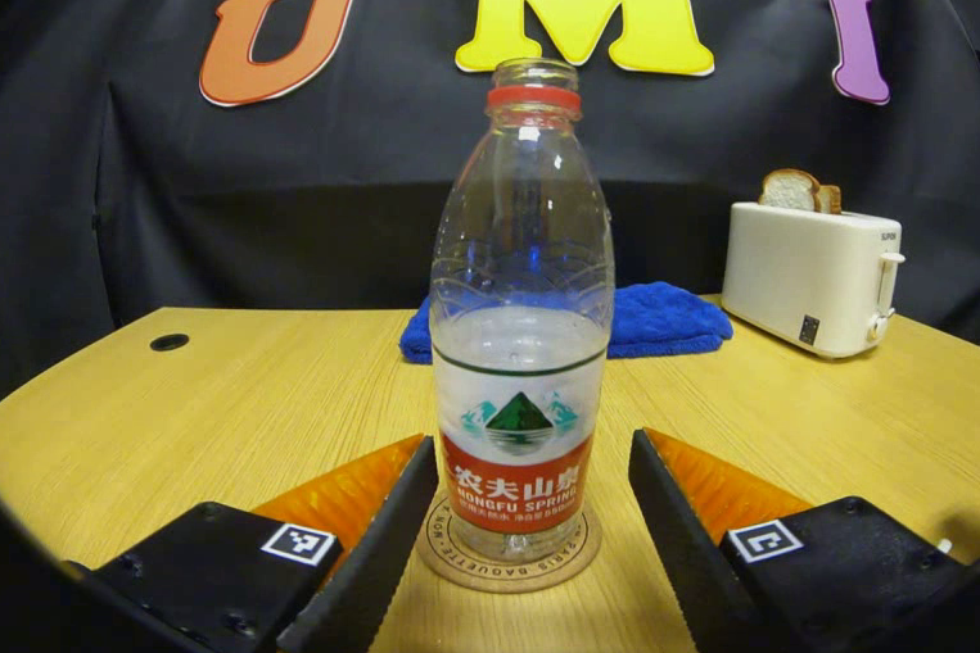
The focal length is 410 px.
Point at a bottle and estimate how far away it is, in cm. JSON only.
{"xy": [523, 243], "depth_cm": 10.5}
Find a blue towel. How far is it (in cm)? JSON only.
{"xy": [665, 322], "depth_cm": 39.8}
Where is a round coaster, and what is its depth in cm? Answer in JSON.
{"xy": [455, 563], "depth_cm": 12.8}
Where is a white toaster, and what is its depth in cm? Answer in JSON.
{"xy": [814, 262], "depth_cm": 33.1}
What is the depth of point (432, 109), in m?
0.446
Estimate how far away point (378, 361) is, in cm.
34.7
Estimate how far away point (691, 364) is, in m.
0.345
